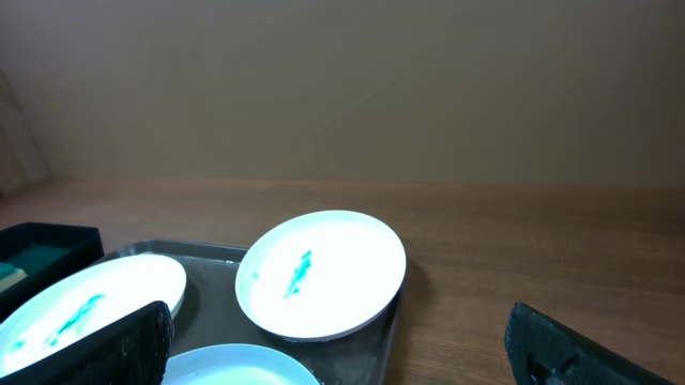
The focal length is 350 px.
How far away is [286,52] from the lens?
582 mm

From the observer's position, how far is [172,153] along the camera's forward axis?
29.40 inches

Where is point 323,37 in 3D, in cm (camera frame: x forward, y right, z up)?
(55.4, -2.5, 24.5)

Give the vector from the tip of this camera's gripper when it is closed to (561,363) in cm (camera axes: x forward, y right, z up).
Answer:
(-2.3, 4.7, -0.1)

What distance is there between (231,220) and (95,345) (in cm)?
51.3

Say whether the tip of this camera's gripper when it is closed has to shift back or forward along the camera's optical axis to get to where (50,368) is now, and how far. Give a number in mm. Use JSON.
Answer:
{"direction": "back", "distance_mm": 36}

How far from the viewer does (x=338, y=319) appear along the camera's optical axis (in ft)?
1.08

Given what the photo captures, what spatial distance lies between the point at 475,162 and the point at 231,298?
16.89 inches

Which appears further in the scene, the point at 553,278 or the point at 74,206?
the point at 74,206

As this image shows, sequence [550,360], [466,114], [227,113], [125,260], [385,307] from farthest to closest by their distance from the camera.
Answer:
[227,113] > [466,114] > [125,260] > [385,307] > [550,360]

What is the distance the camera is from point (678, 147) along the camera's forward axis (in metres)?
0.49

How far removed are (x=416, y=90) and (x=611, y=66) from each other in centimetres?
26.1

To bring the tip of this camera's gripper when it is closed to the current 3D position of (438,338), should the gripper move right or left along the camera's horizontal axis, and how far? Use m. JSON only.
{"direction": "right", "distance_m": 0.089}

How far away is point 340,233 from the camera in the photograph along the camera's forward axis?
429 mm

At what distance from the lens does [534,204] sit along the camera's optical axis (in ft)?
1.67

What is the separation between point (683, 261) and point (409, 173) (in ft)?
1.19

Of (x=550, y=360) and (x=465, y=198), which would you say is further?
(x=465, y=198)

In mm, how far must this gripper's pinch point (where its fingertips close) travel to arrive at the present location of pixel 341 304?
264

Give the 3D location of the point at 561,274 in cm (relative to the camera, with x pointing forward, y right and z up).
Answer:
(37.1, 23.9, -9.0)

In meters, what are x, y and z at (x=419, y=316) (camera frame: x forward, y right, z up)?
(0.339, 0.078, -0.122)

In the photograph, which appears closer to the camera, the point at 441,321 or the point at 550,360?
the point at 550,360

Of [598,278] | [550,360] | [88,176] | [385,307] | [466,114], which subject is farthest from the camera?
[88,176]

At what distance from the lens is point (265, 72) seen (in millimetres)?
606

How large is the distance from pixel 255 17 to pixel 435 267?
48.1 cm

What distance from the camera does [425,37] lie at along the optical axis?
0.51 metres

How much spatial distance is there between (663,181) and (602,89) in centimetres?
17.2

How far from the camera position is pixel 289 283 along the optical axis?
1.252 ft
